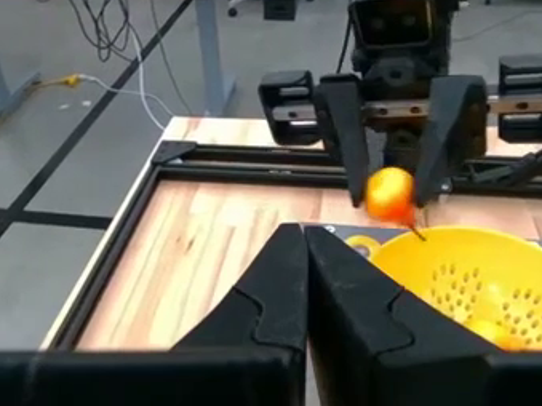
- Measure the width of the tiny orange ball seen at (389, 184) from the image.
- 24 millimetres
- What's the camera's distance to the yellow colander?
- 360 millimetres
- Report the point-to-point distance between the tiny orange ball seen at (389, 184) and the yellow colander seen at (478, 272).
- 139 millimetres
